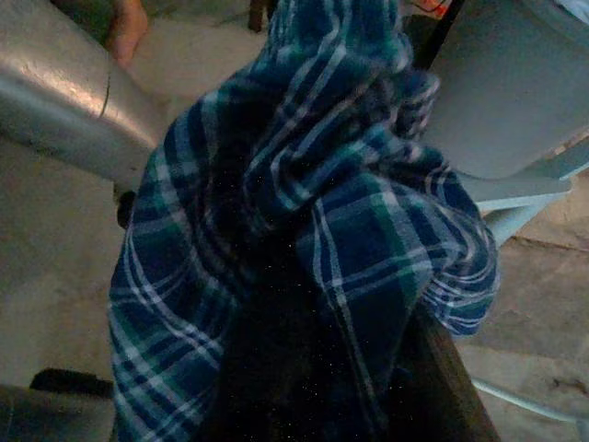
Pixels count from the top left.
Which of the spot at pixel (569, 34) and the spot at pixel (190, 160) is at the front, depth-wise?
A: the spot at pixel (569, 34) B: the spot at pixel (190, 160)
B: the spot at pixel (190, 160)

Estimate how far from the lens the spot at pixel (204, 401) is.
A: 8 centimetres B: 13 centimetres C: 20 centimetres
A: 8 centimetres

Which is at less depth: the spot at pixel (168, 419) or the spot at pixel (326, 346)?
A: the spot at pixel (326, 346) B: the spot at pixel (168, 419)
A: the spot at pixel (326, 346)

In three-dimensional space, how far apart are the spot at pixel (190, 160) and the spot at pixel (162, 277) in centimetres? No need to be exact.
3 centimetres

how far is it the spot at pixel (569, 34) to the spot at pixel (143, 215)
A: 71 centimetres B: 101 centimetres C: 50 centimetres D: 143 centimetres
C: 50 centimetres

Give the depth of the spot at pixel (162, 277) relative to the camera.
A: 8 centimetres B: 17 centimetres C: 12 centimetres
A: 8 centimetres

distance from camera to the spot at pixel (143, 215)?
A: 4 centimetres B: 2 centimetres C: 8 centimetres D: 16 centimetres
C: 8 centimetres

